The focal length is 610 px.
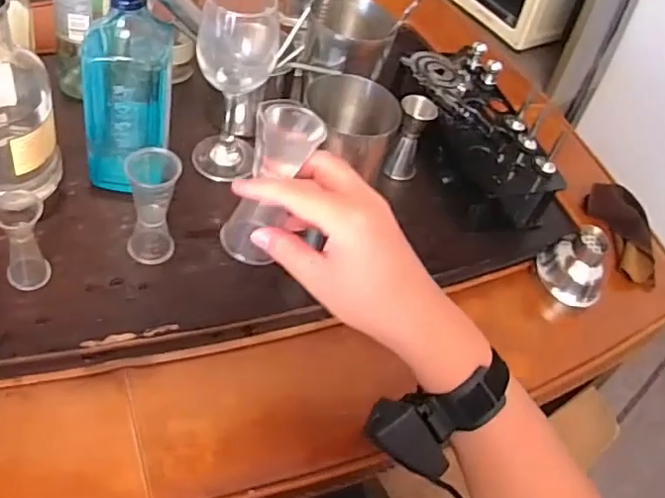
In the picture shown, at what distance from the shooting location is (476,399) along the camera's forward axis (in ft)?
1.265

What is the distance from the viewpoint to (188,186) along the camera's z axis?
1.999 ft

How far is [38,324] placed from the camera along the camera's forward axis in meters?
0.468

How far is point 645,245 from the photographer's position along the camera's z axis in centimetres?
68.4

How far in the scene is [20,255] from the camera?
0.470 meters

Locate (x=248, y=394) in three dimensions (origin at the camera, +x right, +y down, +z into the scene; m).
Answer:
(-0.062, 0.116, 0.474)

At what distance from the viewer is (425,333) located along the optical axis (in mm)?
385

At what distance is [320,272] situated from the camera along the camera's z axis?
39.2cm

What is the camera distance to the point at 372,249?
0.374 m

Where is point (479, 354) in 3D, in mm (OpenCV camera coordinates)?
(100, 71, 396)

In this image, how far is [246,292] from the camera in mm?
552
